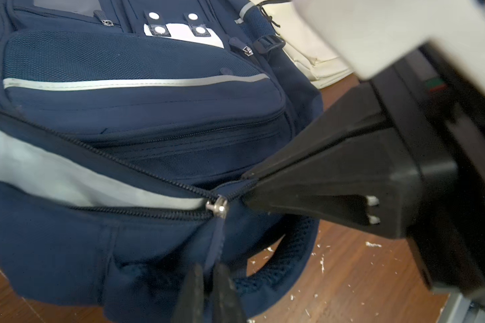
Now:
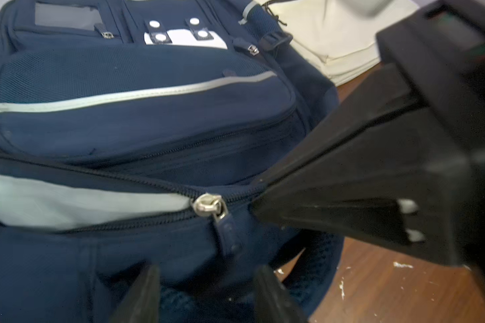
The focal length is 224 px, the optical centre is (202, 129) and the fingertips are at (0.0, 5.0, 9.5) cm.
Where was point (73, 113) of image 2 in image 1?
[81, 94]
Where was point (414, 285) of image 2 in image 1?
[382, 261]
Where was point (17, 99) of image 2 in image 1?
[25, 76]
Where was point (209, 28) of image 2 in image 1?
[207, 25]
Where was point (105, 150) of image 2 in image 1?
[114, 131]
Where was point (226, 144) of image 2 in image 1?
[222, 136]
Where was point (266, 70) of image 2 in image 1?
[259, 73]
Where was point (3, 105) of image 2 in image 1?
[12, 80]
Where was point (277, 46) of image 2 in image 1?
[271, 50]
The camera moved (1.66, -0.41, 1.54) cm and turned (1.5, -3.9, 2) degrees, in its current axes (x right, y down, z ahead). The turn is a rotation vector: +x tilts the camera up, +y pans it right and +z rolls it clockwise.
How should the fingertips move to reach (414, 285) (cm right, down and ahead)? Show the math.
Same point in image 1: (382, 261)
Lens distortion: small
With the camera's turn undone = (382, 261) rotated by (-1.5, 3.9, -2) degrees = (417, 270)
Disparity in y = 270 - 285 = -15 px
Pixels from centre = 270 - 129 = 141 px
Depth = (focal length * move down - pixels from centre * move ahead) / disparity = (224 * (-0.41) - 141 * 1.54) / (-15) = (-91.84 - 217.14) / (-15) = -308.98 / (-15) = 20.6 cm
Right of the camera: about 19.7 cm
Down from the camera: about 13.5 cm
Offset = (right, down, depth) - fingertips = (19.7, 13.5, 20.6) - (0.0, 5.0, 9.5) = (19.7, 8.5, 11.1) cm
Would the fingertips close on that exact spot? no
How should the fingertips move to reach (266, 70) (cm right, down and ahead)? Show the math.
Same point in image 1: (259, 73)
Lens distortion: small
With the camera's turn undone = (259, 73) rotated by (-1.5, 3.9, -2) degrees = (273, 76)
Disparity in x = 273 - 266 = 7 px, too small to triangulate
Depth by eye: about 21.9 cm
Right of the camera: about 6.2 cm
Down from the camera: about -5.4 cm
Offset = (right, down, depth) - fingertips = (6.2, -5.4, 21.9) - (0.0, 5.0, 9.5) = (6.2, -10.4, 12.4) cm
Would the fingertips close on that exact spot? no
